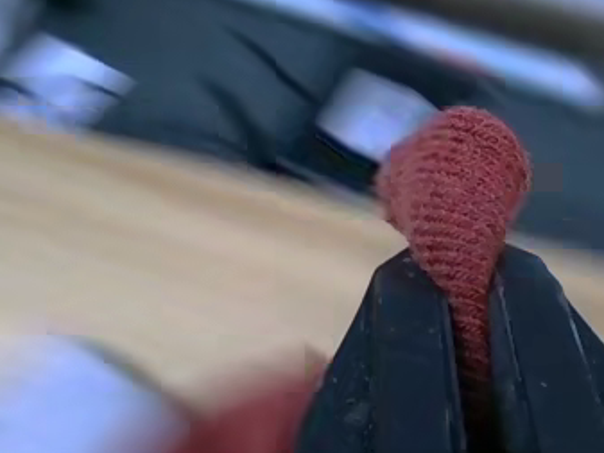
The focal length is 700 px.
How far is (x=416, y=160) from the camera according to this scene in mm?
86

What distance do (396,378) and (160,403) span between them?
11.6 centimetres

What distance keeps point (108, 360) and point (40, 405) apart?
1.8 centimetres

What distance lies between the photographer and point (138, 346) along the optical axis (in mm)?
184

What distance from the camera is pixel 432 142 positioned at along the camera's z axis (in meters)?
0.087

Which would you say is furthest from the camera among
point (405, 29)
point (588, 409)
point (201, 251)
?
point (405, 29)

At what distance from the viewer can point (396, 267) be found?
0.276ft

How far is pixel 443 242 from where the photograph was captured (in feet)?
0.263

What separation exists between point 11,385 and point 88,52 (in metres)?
0.910

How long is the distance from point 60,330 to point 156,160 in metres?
0.055

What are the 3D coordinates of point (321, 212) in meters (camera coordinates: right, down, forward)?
(0.006, -0.004, 0.196)

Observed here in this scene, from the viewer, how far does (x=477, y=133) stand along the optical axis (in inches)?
3.40

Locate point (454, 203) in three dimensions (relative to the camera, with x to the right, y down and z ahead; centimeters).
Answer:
(1.8, -0.3, 8.2)

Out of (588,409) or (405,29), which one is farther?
(405,29)

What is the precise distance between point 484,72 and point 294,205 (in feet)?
2.634

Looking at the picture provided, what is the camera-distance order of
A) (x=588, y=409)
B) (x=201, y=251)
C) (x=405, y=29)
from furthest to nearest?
1. (x=405, y=29)
2. (x=201, y=251)
3. (x=588, y=409)

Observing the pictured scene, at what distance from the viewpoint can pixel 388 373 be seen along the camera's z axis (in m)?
0.068

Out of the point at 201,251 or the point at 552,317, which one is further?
the point at 201,251

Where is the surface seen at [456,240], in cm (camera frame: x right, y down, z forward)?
(1.8, 0.2, 8.0)

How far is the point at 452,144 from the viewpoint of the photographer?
0.086 m

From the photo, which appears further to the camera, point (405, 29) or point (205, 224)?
point (405, 29)

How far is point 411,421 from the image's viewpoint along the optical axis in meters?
0.063

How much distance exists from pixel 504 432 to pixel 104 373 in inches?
5.18
